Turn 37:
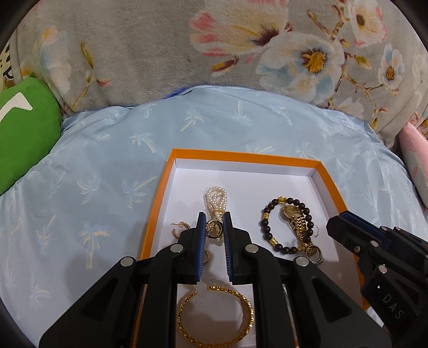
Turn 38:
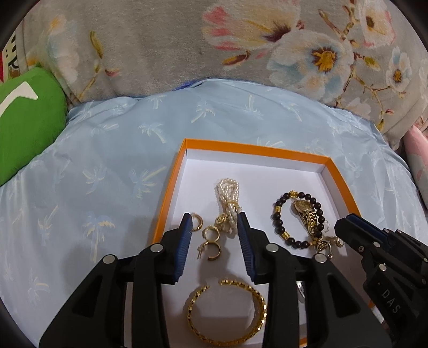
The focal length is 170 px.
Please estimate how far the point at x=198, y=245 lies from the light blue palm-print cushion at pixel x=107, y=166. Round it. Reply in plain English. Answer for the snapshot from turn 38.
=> Just about 15 centimeters.
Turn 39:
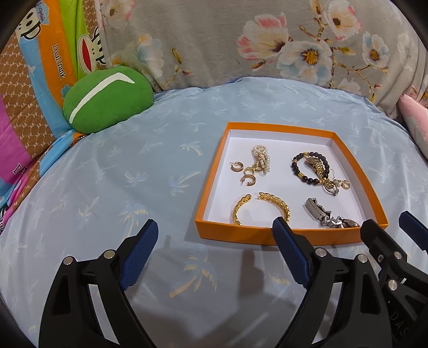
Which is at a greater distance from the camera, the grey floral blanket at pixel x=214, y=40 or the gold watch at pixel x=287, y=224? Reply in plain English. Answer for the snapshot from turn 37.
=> The more distant is the grey floral blanket.
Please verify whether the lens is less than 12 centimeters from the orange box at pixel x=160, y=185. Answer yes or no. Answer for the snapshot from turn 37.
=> No
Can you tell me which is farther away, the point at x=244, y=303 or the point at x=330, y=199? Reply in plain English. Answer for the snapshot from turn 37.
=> The point at x=330, y=199 is the farther one.
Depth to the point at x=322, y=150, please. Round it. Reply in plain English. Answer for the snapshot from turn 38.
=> That's 24 centimeters.
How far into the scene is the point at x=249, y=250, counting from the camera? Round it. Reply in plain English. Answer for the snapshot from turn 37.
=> It's about 8 centimeters away.
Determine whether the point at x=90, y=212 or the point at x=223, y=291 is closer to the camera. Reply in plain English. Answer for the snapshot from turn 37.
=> The point at x=223, y=291 is closer to the camera.
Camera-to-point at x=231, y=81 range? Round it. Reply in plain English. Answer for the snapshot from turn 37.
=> Looks like 31 centimeters.
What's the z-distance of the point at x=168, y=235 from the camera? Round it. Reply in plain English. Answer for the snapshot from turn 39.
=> Looks like 16 centimeters.
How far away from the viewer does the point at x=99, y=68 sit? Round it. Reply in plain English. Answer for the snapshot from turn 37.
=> Roughly 23 centimeters.
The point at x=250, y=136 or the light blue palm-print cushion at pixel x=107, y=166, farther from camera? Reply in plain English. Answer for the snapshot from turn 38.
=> The point at x=250, y=136 is further.
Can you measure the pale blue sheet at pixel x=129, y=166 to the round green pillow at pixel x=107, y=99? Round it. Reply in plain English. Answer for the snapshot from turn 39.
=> roughly 36 centimeters
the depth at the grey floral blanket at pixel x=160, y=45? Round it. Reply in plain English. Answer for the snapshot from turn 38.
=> Around 23 centimeters.
